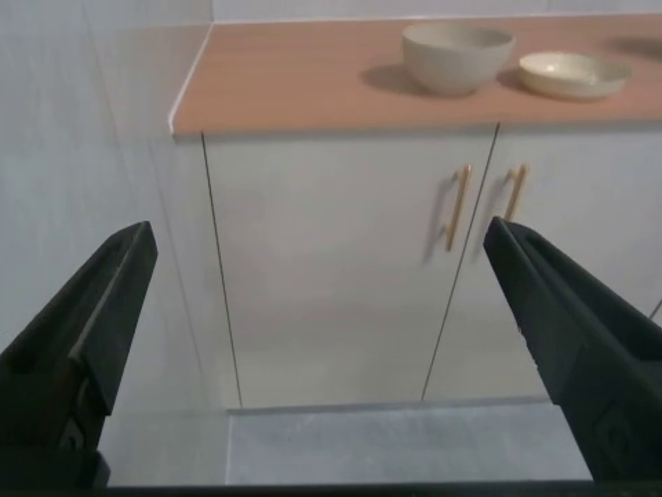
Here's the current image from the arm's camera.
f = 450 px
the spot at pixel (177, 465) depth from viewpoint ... 524mm.
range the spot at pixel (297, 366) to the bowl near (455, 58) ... 584mm.
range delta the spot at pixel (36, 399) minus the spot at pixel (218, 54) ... -647mm.
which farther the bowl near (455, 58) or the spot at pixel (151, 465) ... The bowl near (455, 58).
